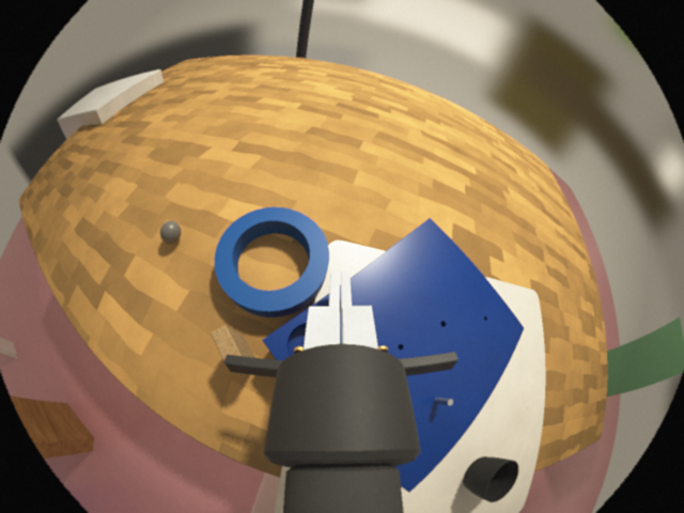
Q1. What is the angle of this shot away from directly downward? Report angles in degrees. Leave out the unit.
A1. 30

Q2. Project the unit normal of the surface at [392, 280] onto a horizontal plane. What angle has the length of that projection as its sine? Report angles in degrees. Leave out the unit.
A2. 0

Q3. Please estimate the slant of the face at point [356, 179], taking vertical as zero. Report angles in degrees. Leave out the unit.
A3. 90

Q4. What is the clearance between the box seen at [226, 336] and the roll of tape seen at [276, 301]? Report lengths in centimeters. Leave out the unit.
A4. 2.3

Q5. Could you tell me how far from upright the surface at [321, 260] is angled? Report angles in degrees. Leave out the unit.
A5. 90

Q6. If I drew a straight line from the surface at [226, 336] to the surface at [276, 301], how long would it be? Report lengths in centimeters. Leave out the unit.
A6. 5.7

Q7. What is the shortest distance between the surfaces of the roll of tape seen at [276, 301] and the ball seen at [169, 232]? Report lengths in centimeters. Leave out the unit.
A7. 6.3

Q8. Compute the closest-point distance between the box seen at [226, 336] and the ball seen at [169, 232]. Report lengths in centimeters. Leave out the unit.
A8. 13.3

